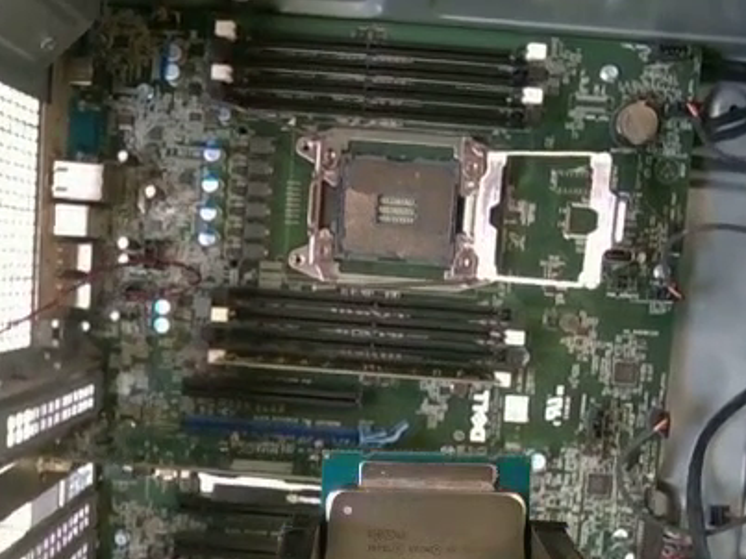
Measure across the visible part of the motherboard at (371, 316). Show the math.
True size ≈ 28.9 cm
Opposite edges: (98, 297), (670, 337)
Size in the image = √((670 − 98)² + (337 − 297)²) = 573 px
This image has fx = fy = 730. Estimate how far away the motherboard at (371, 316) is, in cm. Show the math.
Distance = focal length × true size ÷ size in the image = 730 × 28.9 ÷ 573 = 36.8 cm
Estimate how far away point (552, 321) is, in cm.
36.9
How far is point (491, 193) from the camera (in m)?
0.353
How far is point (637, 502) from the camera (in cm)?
37.6
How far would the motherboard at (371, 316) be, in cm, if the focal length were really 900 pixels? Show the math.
Distance = focal length × true size ÷ size in the image = 900 × 28.9 ÷ 573 = 45.4 cm
